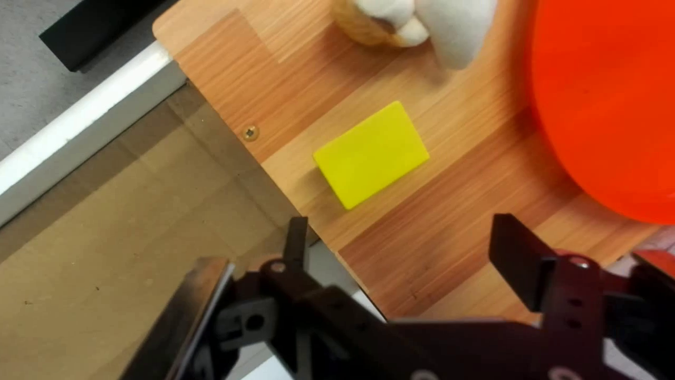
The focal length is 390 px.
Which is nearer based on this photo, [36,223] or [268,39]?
[268,39]

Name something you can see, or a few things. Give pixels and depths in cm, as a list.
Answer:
- wooden counter [443,237]: 19.6 cm
- small yellow block [372,155]: 14.8 cm

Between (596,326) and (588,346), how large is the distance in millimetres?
10

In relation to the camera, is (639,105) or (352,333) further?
(639,105)

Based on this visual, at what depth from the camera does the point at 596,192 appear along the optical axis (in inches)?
7.30

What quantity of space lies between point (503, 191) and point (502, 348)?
12.1 cm

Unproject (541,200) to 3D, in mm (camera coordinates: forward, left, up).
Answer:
(198, -104, -5)

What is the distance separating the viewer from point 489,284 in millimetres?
205

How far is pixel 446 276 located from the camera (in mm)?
201

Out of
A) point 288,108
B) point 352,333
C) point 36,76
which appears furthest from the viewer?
point 36,76

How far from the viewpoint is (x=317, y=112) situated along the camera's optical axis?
176 mm

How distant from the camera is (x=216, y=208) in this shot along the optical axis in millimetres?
276

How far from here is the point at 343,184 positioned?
14.9 centimetres

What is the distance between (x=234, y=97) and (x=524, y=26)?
0.450ft

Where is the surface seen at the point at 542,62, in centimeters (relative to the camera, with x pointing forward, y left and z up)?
(17.6, -9.3, 5.8)

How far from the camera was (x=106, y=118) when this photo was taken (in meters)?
0.19

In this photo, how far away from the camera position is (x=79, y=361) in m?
0.29

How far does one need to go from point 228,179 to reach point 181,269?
0.253ft
